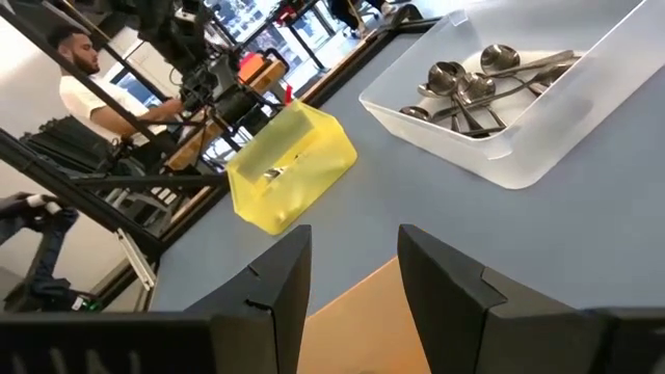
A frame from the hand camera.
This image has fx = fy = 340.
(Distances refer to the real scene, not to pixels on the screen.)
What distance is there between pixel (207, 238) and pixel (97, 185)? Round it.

I get 26 cm.

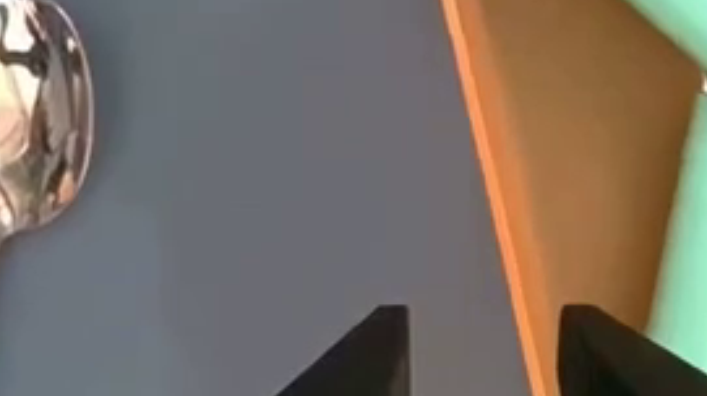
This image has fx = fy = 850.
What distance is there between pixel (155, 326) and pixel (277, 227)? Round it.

I get 4 cm.

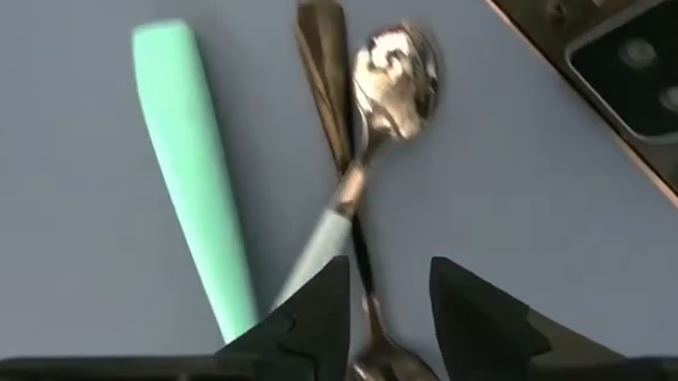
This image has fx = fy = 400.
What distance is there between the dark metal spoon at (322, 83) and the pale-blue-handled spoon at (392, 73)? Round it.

I get 2 cm.

